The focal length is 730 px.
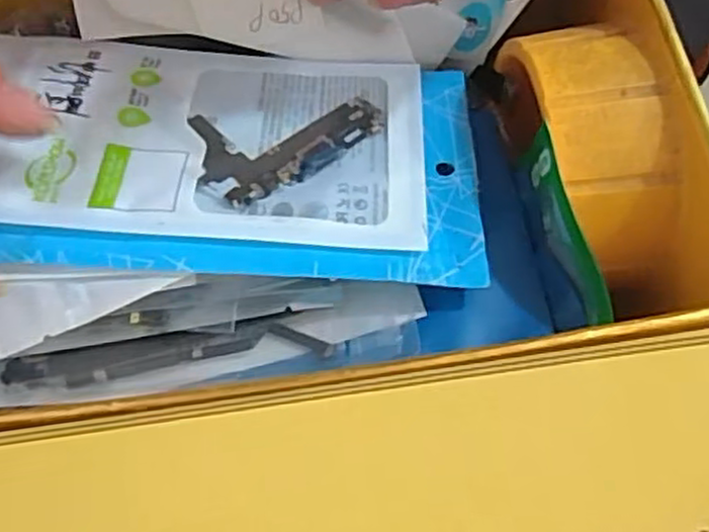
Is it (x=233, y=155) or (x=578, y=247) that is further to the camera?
(x=233, y=155)

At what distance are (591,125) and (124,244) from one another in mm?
132

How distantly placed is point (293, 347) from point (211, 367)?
0.93 inches

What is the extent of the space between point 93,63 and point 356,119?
88mm

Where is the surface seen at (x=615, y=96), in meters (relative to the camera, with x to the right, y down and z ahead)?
(0.074, -0.048, 0.201)

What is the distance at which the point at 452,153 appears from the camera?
0.759ft

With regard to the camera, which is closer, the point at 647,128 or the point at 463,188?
the point at 647,128

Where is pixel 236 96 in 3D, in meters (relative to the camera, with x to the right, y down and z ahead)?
(-0.039, -0.056, 0.239)

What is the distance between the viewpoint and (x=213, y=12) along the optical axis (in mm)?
231

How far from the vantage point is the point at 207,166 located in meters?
0.220

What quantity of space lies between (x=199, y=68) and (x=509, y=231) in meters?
0.116

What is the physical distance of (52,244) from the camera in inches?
7.89

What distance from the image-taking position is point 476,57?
255mm

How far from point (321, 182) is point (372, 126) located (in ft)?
0.098

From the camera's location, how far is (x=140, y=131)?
225 mm

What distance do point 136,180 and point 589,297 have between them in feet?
0.438

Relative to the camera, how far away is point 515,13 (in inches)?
9.38

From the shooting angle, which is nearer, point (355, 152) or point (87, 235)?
point (87, 235)

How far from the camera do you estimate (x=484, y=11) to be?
239mm

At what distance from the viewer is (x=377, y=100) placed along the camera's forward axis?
240 millimetres

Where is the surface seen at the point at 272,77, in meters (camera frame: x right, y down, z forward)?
(-0.028, -0.065, 0.246)
